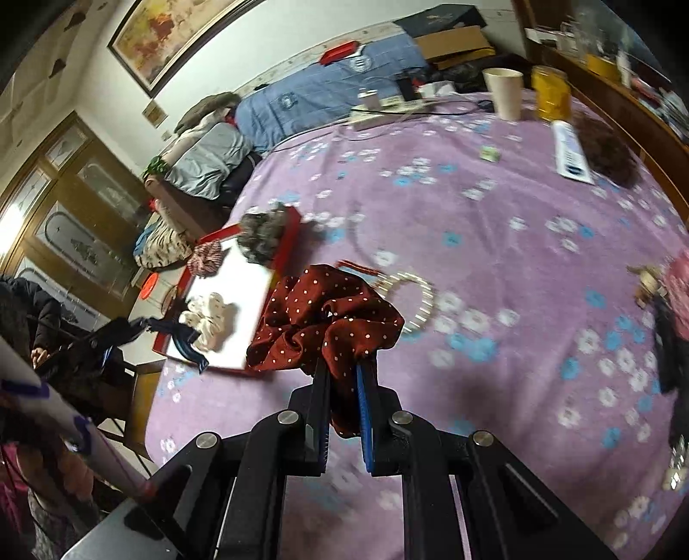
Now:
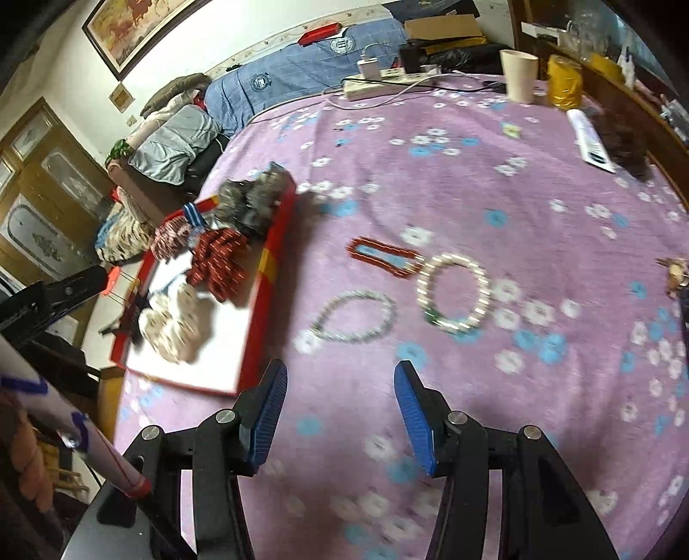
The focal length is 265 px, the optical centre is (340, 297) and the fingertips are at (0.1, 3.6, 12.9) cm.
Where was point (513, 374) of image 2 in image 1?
[443, 368]
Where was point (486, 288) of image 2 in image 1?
[430, 300]
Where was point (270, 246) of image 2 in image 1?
[276, 267]
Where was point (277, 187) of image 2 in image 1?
[282, 222]
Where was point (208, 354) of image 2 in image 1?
[229, 344]
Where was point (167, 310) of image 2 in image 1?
[201, 312]
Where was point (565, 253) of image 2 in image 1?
[513, 267]
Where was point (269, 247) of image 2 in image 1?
[275, 268]
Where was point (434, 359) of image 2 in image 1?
[382, 354]
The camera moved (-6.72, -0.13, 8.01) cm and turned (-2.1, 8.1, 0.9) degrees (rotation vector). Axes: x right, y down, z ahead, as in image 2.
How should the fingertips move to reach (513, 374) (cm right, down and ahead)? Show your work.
Match in image 1: (443, 368)
Lens distortion: too large to triangulate
Depth by eye: about 16.4 cm
Right of the camera: about 13.2 cm
Down from the camera: about 5.9 cm
Offset = (right, down, depth) - fingertips = (13.2, 5.9, 16.4) - (0.1, 3.6, 12.9) = (13.1, 2.3, 3.5) cm
Would the fingertips close on that exact spot? no
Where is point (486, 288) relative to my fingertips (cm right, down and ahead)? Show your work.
Match in image 1: (430, 300)
Lens distortion: too large to triangulate
Depth by eye: about 20.1 cm
Right of the camera: about 12.4 cm
Down from the camera: about -0.8 cm
Offset = (right, down, depth) - fingertips = (12.4, -0.8, 20.1) - (0.1, 3.6, 12.9) = (12.3, -4.4, 7.2) cm
Would the fingertips close on that exact spot? no
